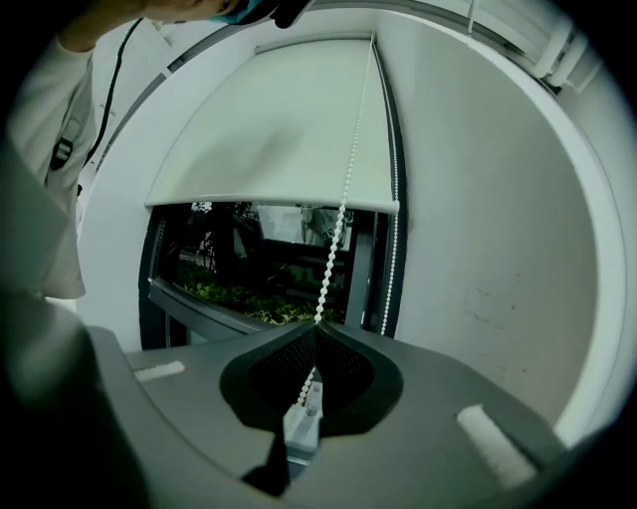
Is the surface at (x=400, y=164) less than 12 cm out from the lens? no
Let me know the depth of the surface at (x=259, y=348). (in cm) 6.4 cm
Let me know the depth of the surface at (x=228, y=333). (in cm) 30.0 cm
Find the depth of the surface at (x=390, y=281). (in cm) 22.2 cm
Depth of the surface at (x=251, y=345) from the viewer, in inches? 2.5 in
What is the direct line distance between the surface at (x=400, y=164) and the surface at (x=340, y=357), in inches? 12.7 in
